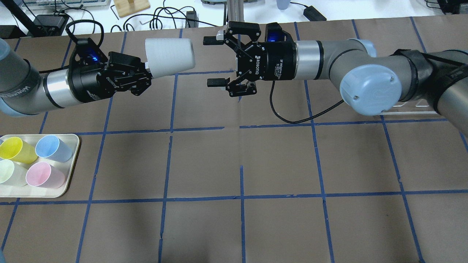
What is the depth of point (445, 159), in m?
0.801
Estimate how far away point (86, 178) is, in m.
0.839
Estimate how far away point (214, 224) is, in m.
0.756
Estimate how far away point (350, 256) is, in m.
0.705
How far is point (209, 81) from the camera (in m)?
0.535
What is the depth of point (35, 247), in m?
0.758
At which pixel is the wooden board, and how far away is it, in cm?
(124, 8), 126.2 cm
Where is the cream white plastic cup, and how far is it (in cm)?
(13, 173), 78.4 cm
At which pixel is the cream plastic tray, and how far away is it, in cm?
(72, 140), 89.6 cm
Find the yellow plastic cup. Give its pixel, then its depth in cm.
(13, 148), 84.1 cm
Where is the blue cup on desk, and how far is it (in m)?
(282, 4), 1.187 m
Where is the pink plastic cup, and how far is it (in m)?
(40, 174), 0.813 m
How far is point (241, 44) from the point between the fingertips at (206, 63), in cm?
7.7
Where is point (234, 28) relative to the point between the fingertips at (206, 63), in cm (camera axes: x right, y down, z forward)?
5.6, -4.5, -5.9
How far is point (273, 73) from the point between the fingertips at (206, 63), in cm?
13.4
